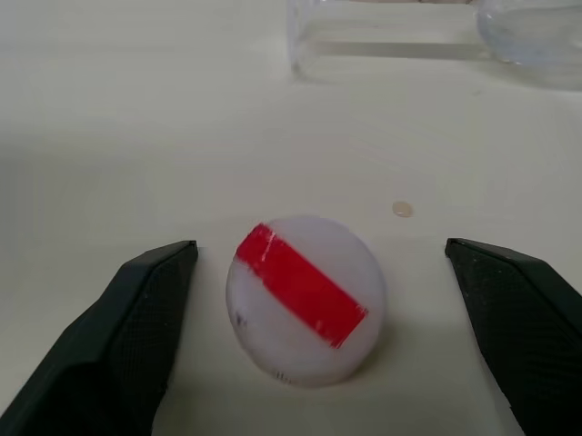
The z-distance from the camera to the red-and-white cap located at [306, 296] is 8.0 centimeters.
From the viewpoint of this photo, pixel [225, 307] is 9.4 centimeters away.
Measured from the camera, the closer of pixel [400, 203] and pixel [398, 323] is pixel [398, 323].
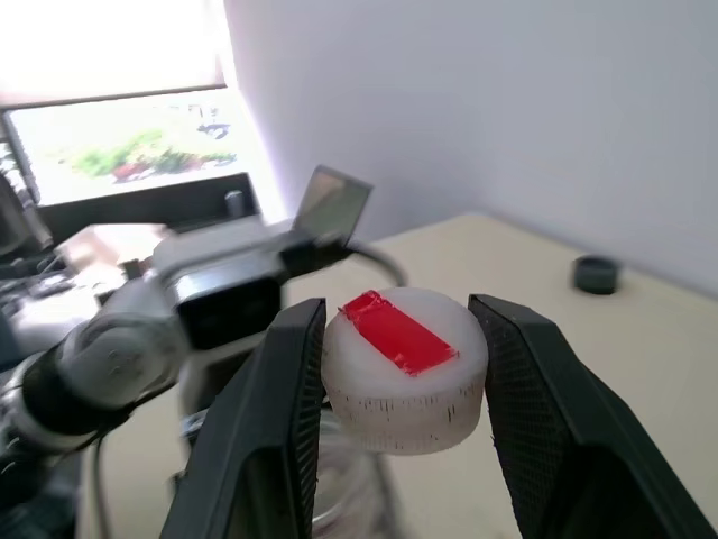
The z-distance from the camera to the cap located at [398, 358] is 8.4 centimeters.
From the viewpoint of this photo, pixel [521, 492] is 7.4 centimeters away.
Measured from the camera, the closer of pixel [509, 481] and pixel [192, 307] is pixel [509, 481].
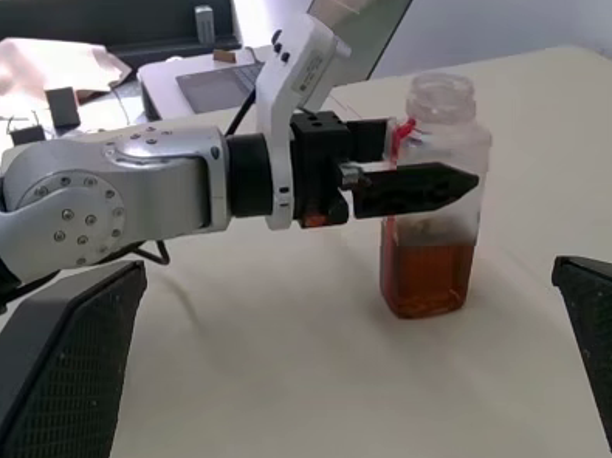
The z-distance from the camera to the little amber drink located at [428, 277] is 38.2 centimeters.
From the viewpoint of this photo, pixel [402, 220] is 35.5 centimeters away.
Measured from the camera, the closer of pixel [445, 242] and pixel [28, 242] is pixel [28, 242].
